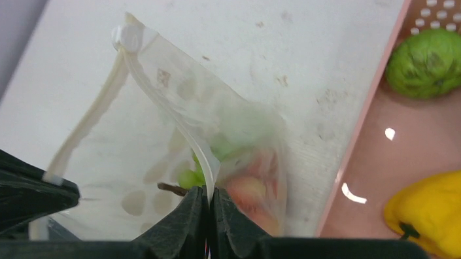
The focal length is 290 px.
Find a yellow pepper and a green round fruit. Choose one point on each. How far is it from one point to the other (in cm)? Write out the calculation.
Yellow pepper: pixel (441, 208), depth ≈ 25.0 cm
Green round fruit: pixel (430, 55), depth ≈ 26.8 cm
Gap across the image ≈ 14.3 cm
Depth gap = 26.8 − 25.0 = 1.8 cm
Distance = √(gap across the image² + depth gap²) = √(14.3² + 1.8²) = 14.4 cm
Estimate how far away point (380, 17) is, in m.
0.36
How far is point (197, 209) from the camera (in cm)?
10.7
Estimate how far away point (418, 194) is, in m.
0.26
